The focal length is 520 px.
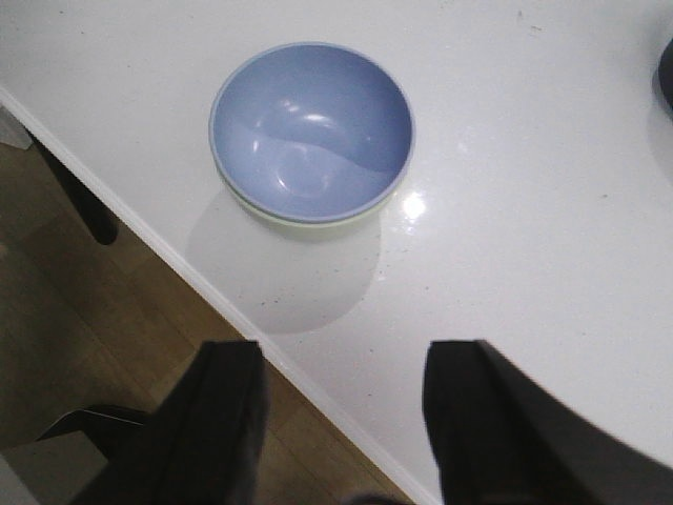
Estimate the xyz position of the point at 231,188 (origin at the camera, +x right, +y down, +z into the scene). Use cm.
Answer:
(-6.4, -3.3, 33.0)

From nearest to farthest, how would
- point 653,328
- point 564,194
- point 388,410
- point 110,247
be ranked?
point 388,410
point 653,328
point 564,194
point 110,247

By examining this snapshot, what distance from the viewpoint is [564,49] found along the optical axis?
49.2cm

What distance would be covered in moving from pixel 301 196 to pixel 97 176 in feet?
0.516

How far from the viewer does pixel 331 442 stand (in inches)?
40.63

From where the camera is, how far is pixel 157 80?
44.7 centimetres

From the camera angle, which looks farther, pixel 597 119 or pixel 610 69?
pixel 610 69

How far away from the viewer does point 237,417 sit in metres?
0.086

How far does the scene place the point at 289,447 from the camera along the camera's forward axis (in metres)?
1.025

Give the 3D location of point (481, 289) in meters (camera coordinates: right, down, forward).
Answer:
(0.105, 0.035, 0.370)

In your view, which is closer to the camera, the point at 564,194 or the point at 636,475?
the point at 636,475

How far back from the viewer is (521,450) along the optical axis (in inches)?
3.17

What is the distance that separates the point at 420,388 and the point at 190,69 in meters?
0.326

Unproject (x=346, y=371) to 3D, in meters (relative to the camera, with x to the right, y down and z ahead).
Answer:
(0.009, 0.085, 0.337)

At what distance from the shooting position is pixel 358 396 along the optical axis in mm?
330

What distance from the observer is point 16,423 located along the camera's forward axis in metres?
1.038

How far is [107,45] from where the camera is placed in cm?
46.2

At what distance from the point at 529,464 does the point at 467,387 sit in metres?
0.019

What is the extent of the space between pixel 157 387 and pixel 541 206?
922 mm

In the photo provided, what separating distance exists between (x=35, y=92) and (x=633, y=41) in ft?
1.792

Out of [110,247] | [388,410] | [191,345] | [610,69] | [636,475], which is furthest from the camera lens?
[110,247]

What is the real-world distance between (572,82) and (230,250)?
13.47 inches
